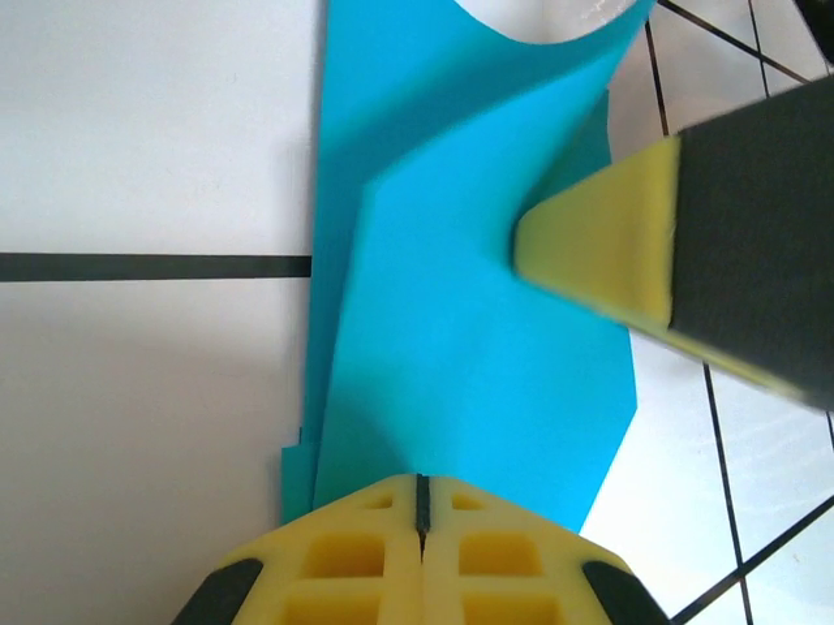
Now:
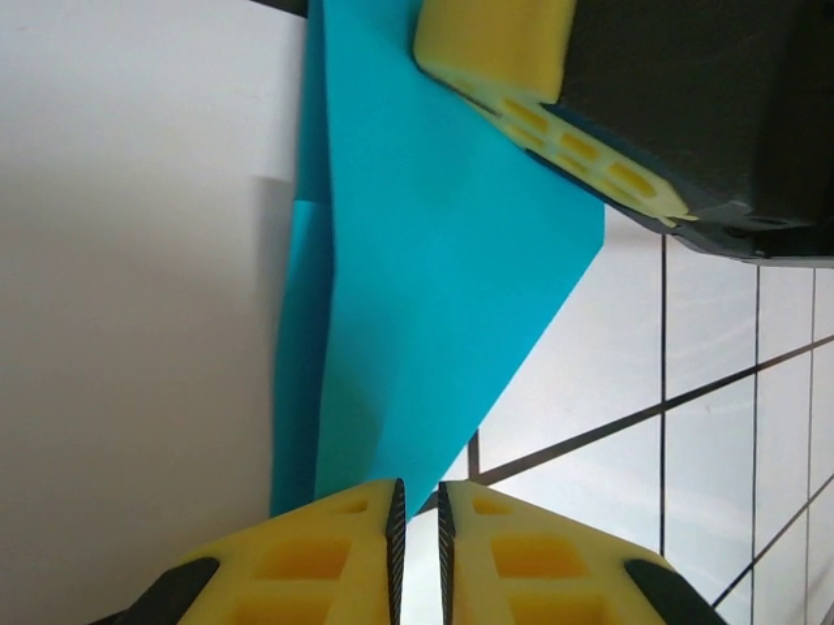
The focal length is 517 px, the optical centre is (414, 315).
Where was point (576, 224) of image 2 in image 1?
[609, 400]
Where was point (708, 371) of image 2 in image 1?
[786, 513]
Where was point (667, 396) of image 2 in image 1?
[744, 558]
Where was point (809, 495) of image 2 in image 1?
out of view
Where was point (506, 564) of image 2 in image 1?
on the gripper
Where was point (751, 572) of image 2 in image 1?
out of view
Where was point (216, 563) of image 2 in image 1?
on the gripper
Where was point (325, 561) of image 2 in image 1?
on the gripper
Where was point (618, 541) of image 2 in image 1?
on the gripper
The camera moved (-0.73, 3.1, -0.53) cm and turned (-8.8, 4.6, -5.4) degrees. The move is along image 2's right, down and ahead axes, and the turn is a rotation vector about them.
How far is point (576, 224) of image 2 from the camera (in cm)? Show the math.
Same point in image 1: (609, 400)
Lens distortion: small
Without the rotation = (609, 400) rotated by (8.8, -4.6, 5.4) degrees = (556, 334)
Disparity in y = 334 - 224 = 110 px
Pixels from centre = 334 - 315 = 19 px
Depth = (focal length * move down - pixels from centre * move ahead) / disparity = (517 * 3.1 - 19 * (-0.53)) / 110 = (1602.7 - (-10.07)) / 110 = 1612.77 / 110 = 14.7 cm
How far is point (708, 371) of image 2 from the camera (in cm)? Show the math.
Same point in image 1: (786, 513)
Lens distortion: small
Without the rotation = (786, 513) rotated by (8.8, -4.6, 5.4) degrees = (696, 448)
Disparity in y = 448 - 371 = 77 px
Pixels from centre = 448 - 315 = 133 px
Depth = (focal length * move down - pixels from centre * move ahead) / disparity = (517 * 3.1 - 133 * (-0.53)) / 77 = (1602.7 - (-70.49)) / 77 = 1673.19 / 77 = 21.7 cm
